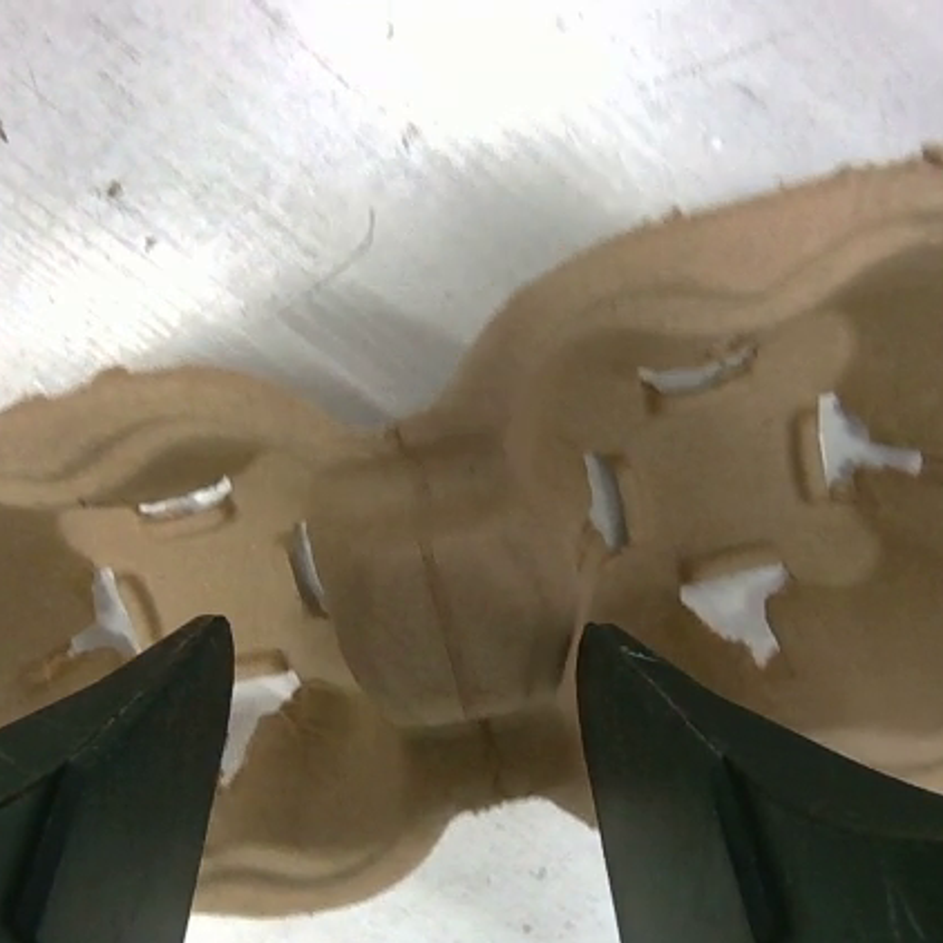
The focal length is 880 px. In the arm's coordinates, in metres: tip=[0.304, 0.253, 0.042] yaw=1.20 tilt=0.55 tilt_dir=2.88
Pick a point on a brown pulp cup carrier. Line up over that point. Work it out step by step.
Brown pulp cup carrier: pixel (803, 436)
Spot straight below the gripper: (400, 644)
Offset right in the picture ≈ 0.074 m
Offset up in the picture ≈ 0.030 m
Picture right, in the arm's axes = (cos(yaw), sin(yaw)) = (cos(1.20), sin(1.20)) = (0.362, 0.932)
Picture up, in the arm's axes = (-sin(yaw), cos(yaw)) = (-0.932, 0.362)
Move = offset right × picture right + offset up × picture up = 0.074 × (0.362, 0.932) + 0.030 × (-0.932, 0.362) = (-0.001, 0.080) m
Goal = tip + move = (0.304, 0.253) + (-0.001, 0.080) = (0.303, 0.333) m
Distance to move = √((-0.001)² + 0.080²) = 0.080 m
Already lined up (within 0.02 m)? 0.080 ≥ 0.02, so no
